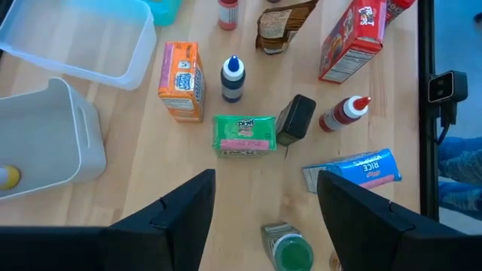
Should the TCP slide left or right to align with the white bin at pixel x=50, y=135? Left
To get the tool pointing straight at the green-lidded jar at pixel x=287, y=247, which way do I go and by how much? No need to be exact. Right: 38 millimetres, down: 151 millimetres
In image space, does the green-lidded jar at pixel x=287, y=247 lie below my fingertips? Yes
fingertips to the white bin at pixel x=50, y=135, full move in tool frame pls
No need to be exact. Left: 309 millimetres, down: 68 millimetres, forward: 255 millimetres
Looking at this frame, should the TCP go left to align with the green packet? Yes
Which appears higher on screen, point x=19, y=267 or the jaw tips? The jaw tips
